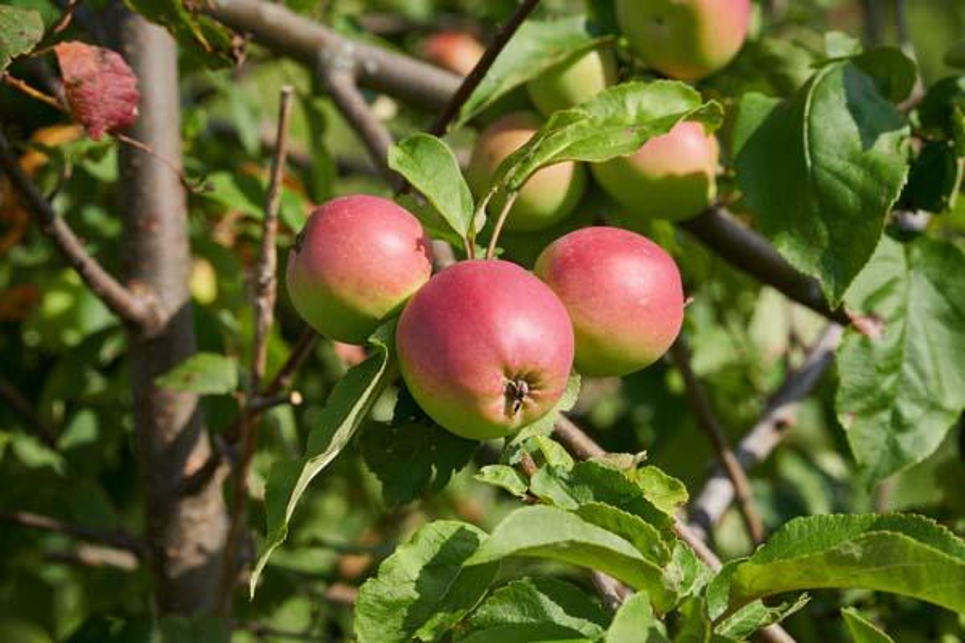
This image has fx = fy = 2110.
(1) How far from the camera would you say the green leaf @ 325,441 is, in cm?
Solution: Roughly 73.4 centimetres.
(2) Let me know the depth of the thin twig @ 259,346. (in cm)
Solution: Roughly 88.1 centimetres.
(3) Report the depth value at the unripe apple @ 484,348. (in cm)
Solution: Roughly 71.4 centimetres.
